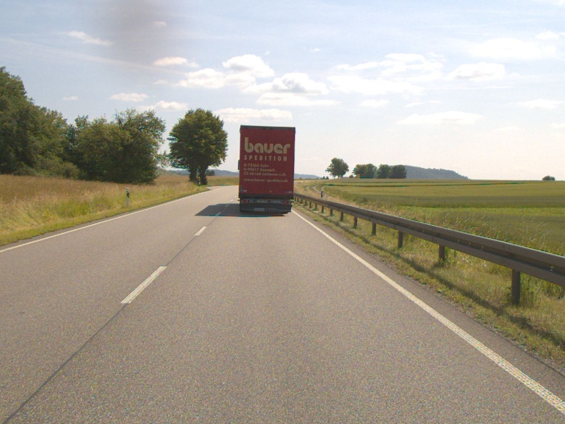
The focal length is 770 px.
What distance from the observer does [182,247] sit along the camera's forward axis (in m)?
17.4

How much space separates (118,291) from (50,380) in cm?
461

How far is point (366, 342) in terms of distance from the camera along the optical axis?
746 cm

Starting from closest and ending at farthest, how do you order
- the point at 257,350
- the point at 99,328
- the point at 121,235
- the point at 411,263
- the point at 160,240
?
the point at 257,350 → the point at 99,328 → the point at 411,263 → the point at 160,240 → the point at 121,235

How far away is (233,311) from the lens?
9.07 m

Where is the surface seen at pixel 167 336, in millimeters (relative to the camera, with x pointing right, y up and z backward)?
(-1142, -1164, -7594)

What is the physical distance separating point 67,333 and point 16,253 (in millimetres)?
8777

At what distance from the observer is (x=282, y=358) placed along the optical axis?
672 cm

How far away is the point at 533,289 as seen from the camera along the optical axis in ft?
38.8

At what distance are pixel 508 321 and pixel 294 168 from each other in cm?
2596

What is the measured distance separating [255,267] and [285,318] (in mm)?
5081

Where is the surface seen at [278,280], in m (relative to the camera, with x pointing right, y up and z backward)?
(-0.06, -1.01, -11.98)

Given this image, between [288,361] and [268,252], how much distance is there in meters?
9.92

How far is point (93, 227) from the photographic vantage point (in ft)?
78.7

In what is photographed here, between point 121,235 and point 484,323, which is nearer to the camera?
point 484,323

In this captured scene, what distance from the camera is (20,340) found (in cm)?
735

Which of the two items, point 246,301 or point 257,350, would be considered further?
point 246,301

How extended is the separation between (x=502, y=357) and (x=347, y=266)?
7412 mm

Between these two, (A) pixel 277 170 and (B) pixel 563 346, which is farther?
(A) pixel 277 170

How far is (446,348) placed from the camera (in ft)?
23.6

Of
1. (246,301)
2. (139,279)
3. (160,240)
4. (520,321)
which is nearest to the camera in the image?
(520,321)

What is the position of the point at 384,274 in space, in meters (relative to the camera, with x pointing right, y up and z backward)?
(1.71, -1.00, -12.95)

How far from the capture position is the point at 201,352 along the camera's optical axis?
6860 mm
